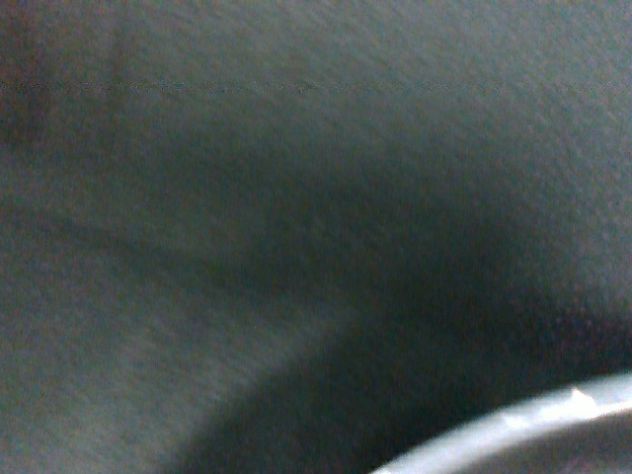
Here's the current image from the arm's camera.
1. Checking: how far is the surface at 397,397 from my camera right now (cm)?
13.6 cm.
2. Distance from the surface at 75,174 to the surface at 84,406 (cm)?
5.3 cm.
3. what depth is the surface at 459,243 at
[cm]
13.6 cm.
